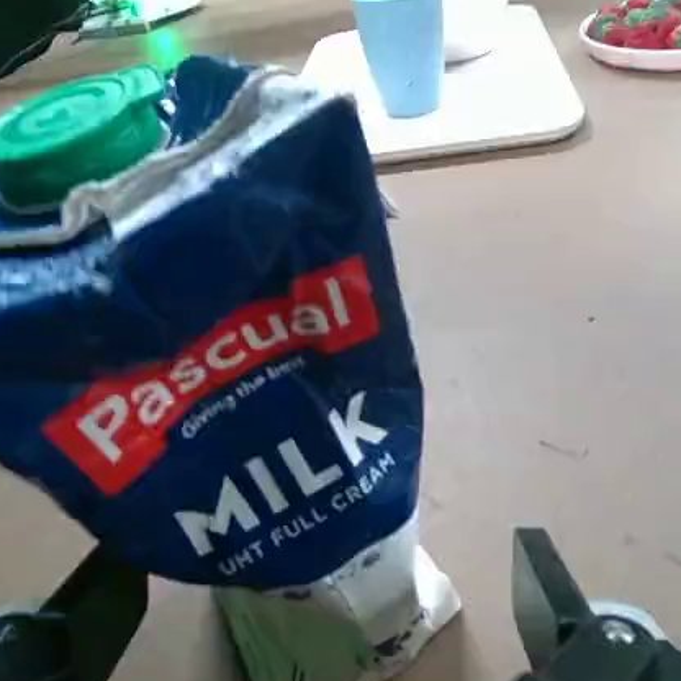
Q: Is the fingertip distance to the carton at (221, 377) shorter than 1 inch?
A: Nope.
